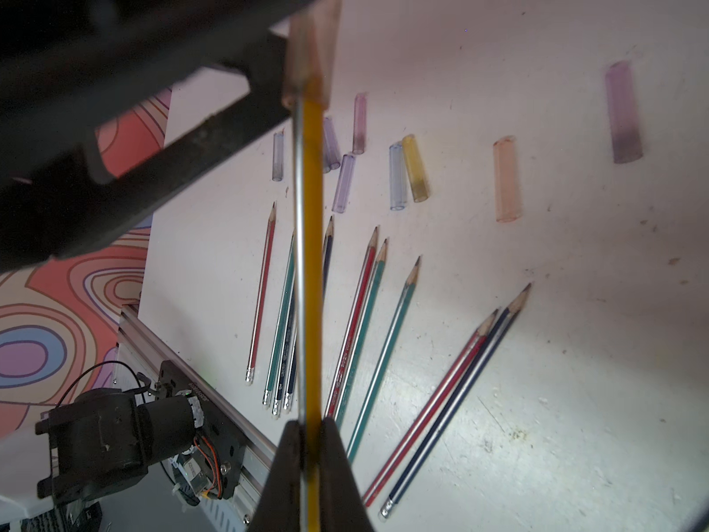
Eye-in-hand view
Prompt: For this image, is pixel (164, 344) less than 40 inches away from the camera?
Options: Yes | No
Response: Yes

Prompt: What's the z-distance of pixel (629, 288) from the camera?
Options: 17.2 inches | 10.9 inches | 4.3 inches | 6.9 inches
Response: 6.9 inches

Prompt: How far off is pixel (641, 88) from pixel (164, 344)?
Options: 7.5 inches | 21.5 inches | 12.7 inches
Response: 21.5 inches

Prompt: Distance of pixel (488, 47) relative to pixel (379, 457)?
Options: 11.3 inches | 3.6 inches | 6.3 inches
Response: 11.3 inches

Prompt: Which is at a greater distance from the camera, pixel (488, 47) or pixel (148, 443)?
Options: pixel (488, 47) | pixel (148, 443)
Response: pixel (148, 443)

